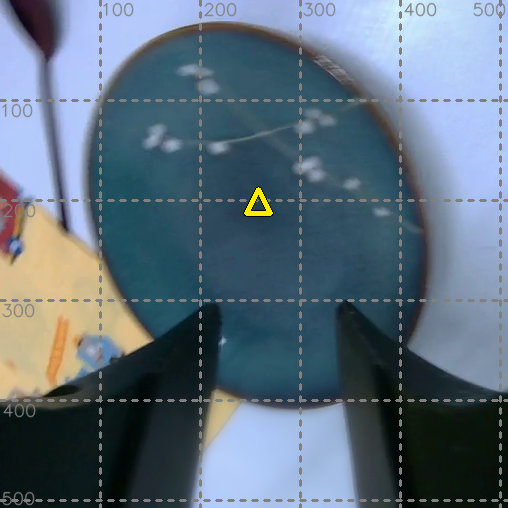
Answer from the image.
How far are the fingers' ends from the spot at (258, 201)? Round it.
Estimated at 10 cm.
